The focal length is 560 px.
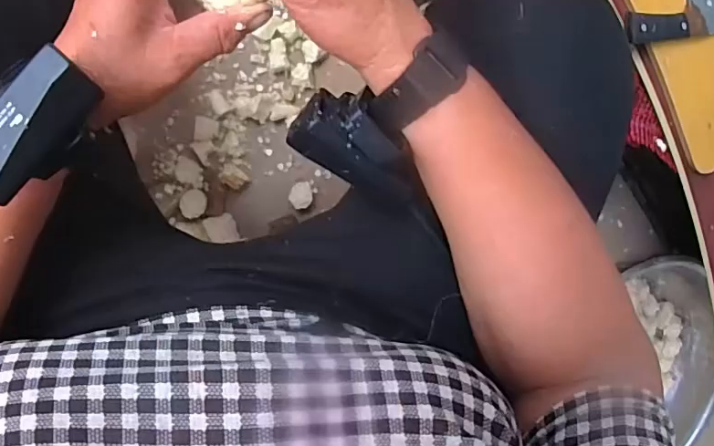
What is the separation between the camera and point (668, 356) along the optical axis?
39.87 inches

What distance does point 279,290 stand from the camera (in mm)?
331

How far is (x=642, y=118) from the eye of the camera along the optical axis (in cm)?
59.0

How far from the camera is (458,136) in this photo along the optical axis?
268 mm

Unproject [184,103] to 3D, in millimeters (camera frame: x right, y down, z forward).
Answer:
(-229, -165, 723)

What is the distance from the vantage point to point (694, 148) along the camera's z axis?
0.59 metres

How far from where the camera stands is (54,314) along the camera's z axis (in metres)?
0.29

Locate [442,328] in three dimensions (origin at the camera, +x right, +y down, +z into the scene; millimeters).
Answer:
(57, 65, 351)

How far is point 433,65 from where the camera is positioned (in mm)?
260

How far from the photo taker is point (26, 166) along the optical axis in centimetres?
20.3

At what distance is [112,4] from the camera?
0.22 meters

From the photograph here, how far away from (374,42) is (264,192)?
1.736 feet

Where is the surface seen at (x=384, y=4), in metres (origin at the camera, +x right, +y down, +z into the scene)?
(0.018, -0.099, 0.246)
